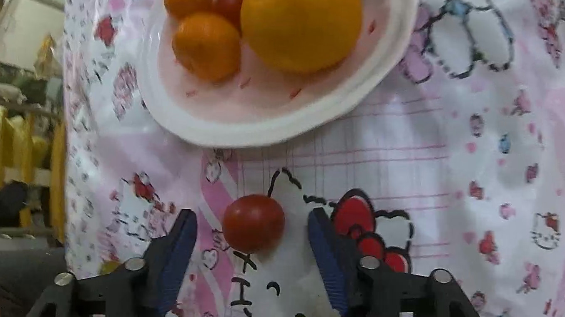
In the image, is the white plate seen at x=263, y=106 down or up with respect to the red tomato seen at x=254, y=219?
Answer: up
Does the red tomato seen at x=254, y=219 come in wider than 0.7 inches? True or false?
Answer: true
